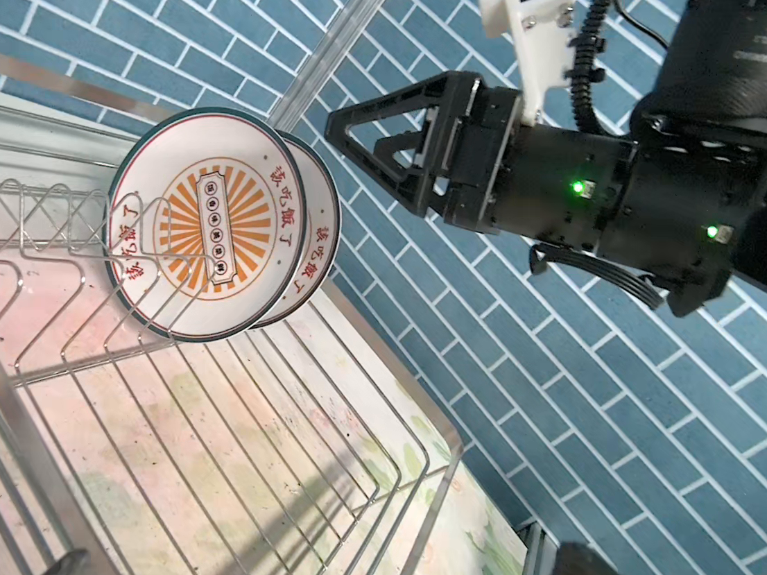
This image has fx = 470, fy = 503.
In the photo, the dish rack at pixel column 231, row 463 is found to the left of the gripper.
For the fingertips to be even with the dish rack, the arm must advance 21.5 cm.
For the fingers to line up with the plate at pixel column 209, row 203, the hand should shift 9.1 cm to the left.
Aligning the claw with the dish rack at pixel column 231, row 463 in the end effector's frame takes 6.8 cm to the left and 18.8 cm down.
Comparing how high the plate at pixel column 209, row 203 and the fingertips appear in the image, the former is higher.
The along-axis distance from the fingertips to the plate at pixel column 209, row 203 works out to 32.1 cm.
